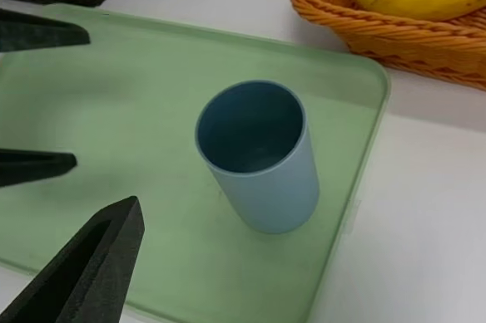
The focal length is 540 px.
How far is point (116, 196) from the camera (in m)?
0.456
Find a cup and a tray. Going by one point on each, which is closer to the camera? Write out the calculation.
Cup: pixel (252, 136), depth ≈ 39.0 cm
Tray: pixel (105, 99), depth ≈ 49.9 cm
Compare the depths: 39.0 < 49.9
Answer: cup
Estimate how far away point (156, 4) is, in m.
0.544
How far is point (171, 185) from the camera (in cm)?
45.2
